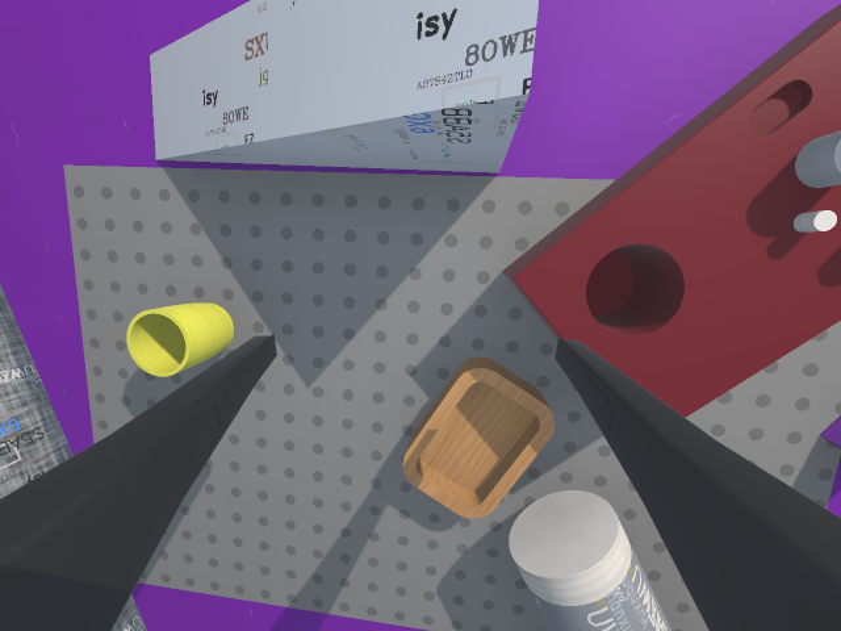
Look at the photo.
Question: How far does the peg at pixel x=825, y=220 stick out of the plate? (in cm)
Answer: 0.8

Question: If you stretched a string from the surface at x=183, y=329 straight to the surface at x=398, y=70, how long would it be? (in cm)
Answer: 15.1

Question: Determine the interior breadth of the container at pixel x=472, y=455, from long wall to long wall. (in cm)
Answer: 4.0

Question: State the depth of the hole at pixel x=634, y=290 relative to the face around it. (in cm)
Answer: 4.5

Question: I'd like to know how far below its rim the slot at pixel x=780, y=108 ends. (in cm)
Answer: 0.4

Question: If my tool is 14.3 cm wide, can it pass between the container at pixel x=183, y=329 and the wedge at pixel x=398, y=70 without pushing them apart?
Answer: no

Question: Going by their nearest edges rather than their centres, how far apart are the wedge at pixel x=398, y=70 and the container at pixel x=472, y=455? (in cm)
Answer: 9.5

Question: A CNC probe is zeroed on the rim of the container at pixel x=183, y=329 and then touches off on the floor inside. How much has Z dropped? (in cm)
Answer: 3.2

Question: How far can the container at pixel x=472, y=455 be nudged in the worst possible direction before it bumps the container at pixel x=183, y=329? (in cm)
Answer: 11.7

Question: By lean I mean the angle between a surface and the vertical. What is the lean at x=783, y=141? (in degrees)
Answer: 90

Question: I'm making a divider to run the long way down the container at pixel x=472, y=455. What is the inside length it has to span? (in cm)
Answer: 6.2

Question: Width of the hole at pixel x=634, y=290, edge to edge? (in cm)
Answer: 3.5

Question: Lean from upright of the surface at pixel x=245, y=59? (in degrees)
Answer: 62

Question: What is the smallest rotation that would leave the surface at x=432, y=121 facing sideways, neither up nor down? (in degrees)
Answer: 0

